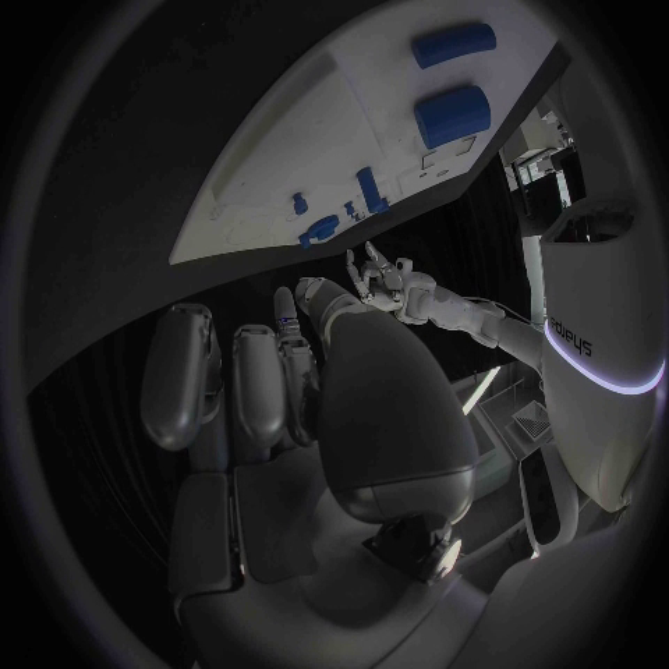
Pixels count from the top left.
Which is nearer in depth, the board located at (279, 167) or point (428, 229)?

The board located at (279, 167)

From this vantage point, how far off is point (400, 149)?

About 165 millimeters

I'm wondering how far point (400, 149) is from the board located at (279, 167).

About 146 millimeters

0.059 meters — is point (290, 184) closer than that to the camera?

No

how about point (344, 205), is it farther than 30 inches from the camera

No

